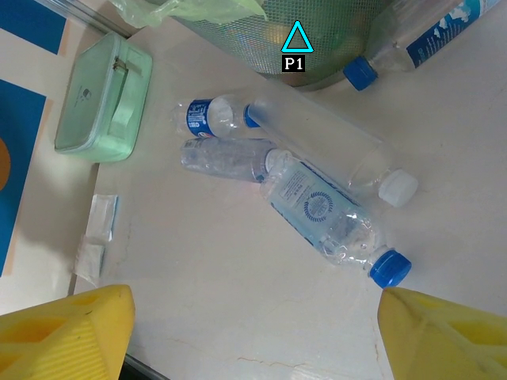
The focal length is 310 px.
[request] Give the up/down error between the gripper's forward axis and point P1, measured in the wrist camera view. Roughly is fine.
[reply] 7cm up.
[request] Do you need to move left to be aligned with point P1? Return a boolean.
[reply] False
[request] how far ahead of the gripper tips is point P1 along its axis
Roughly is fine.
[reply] 25cm.
